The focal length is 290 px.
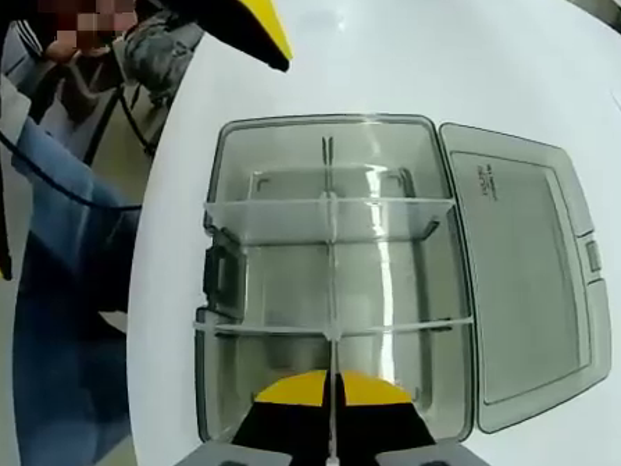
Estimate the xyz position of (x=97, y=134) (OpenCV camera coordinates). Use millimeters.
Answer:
(-1177, -549, 1237)

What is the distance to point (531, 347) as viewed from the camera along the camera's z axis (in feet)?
0.408

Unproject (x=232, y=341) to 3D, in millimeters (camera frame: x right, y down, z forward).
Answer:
(-44, 60, 151)

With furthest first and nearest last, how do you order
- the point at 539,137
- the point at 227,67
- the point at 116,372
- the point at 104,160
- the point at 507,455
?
the point at 104,160, the point at 116,372, the point at 227,67, the point at 539,137, the point at 507,455

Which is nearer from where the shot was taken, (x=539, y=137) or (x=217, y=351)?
(x=217, y=351)

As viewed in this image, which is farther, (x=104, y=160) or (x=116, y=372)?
(x=104, y=160)

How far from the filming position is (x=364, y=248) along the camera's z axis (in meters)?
0.168

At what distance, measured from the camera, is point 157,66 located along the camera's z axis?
580 mm

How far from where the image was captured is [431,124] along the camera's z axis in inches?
5.65

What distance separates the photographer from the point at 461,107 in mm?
204

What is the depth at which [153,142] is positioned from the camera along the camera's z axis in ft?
3.811

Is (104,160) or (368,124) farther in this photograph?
(104,160)

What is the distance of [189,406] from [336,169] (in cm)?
17.7

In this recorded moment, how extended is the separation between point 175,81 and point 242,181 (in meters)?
0.624

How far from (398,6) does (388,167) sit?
0.865 feet

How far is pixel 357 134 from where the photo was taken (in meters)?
0.157

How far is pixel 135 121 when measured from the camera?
1252mm

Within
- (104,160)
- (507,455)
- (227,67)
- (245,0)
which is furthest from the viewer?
(104,160)

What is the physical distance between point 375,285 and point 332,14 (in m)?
0.300

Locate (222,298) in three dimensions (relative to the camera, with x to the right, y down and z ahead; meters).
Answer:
(-0.041, 0.030, 0.131)

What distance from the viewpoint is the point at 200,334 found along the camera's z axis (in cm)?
11.2

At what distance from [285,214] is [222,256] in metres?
0.037

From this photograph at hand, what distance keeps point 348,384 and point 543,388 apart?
0.120 meters
